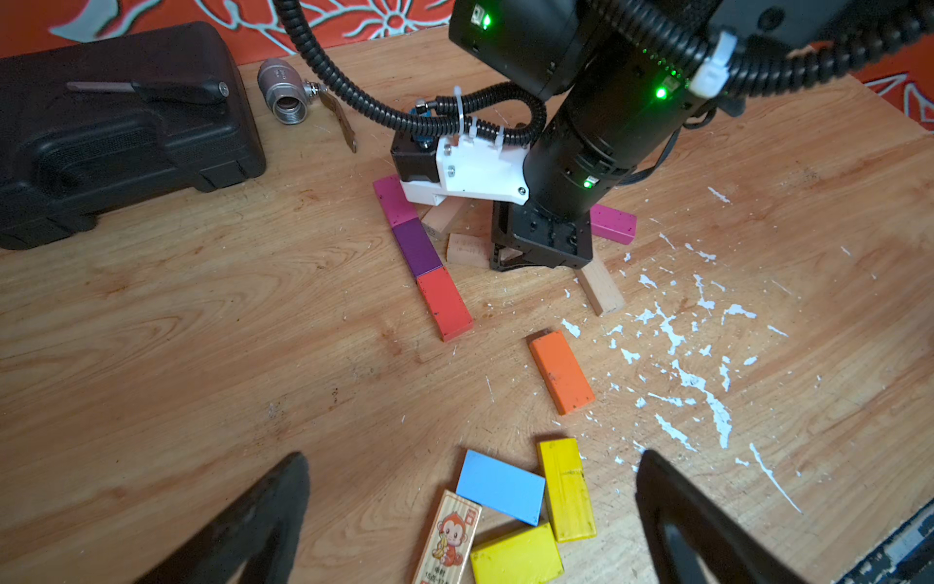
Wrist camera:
If objects were handed over in order from the top of the image to the bottom, which of the light blue block at pixel (x=497, y=485) or the orange block at pixel (x=569, y=388) would be handed over last? Answer in JSON.
=> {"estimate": "the light blue block"}
If the plain block at pixel (x=423, y=260) were turned to face toward the orange block at pixel (x=569, y=388), which way would it face in the image, right or left? Answer in JSON.
=> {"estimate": "right"}
After rotating the image 180 degrees, would the plain block at pixel (x=423, y=260) be shown lower than the orange block at pixel (x=569, y=388)? Answer in JSON.
=> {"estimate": "yes"}
A horizontal line sweeps down the photo from the top edge. Which of the plain block at pixel (x=423, y=260) or the light blue block at pixel (x=497, y=485) does it touch first? Answer in JSON.
=> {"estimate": "the plain block"}
